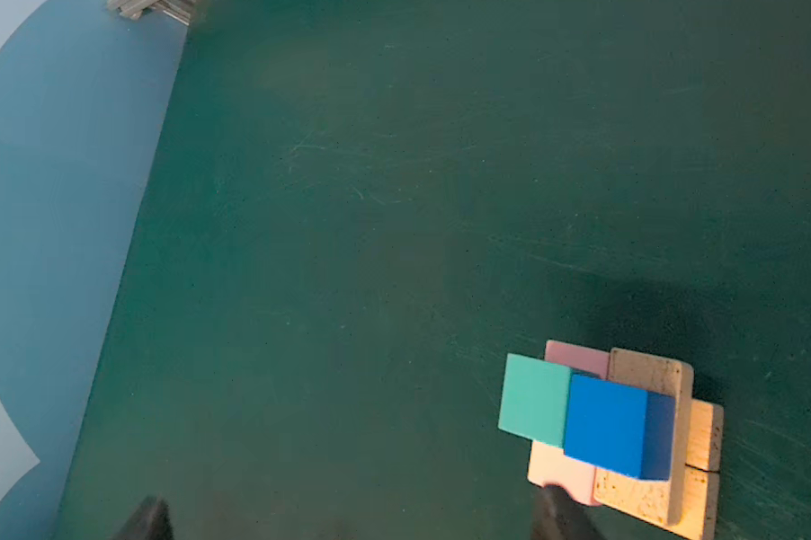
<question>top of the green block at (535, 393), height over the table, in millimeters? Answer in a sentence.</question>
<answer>The top of the green block at (535, 393) is 58 mm above the table.</answer>
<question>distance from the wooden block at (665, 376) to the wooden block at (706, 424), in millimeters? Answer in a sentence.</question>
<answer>Between the wooden block at (665, 376) and the wooden block at (706, 424), the distance is 23 mm.</answer>
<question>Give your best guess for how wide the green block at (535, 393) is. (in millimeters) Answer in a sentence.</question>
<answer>A gripper closing on the green block at (535, 393) needs an opening of about 27 mm.</answer>
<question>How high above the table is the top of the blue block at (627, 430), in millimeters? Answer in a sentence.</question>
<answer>Measured up from the table, the highest point of the blue block at (627, 430) is at 59 mm.</answer>
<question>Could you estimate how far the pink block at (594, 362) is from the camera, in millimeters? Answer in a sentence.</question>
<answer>In this image, the depth of the pink block at (594, 362) is roughly 268 mm.</answer>
